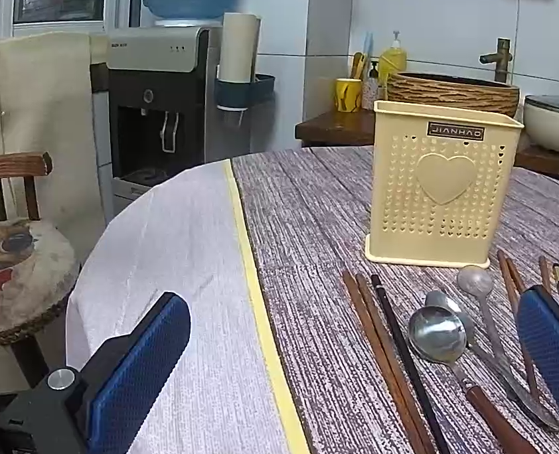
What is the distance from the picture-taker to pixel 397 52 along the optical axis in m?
1.21

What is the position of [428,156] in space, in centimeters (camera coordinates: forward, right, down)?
(34.4, 13.3, -6.2)

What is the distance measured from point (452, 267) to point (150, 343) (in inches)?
14.02

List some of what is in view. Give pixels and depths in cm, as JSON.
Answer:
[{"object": "wooden-handled spoon", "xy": [478, 394], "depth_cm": 22.7}, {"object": "round table", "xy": [325, 394], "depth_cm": 24.9}, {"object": "cream perforated utensil holder", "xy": [443, 188], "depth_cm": 35.3}]

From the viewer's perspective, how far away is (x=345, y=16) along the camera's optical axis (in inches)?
48.39

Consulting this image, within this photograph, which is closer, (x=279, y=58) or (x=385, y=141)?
(x=385, y=141)

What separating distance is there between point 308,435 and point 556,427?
6.09 inches

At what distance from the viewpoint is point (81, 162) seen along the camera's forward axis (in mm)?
1004

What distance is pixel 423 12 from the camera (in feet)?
3.85

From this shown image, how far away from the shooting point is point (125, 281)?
362 mm

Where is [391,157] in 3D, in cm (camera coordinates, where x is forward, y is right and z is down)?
(35.3, 10.0, -6.2)

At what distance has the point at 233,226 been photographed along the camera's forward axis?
1.545 ft

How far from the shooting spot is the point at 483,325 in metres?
0.30

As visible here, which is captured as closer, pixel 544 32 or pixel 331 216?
pixel 331 216

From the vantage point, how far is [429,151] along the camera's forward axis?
0.34m

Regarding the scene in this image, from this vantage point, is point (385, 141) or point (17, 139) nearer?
point (385, 141)

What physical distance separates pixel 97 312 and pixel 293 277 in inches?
7.17

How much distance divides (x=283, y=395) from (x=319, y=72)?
41.56 inches
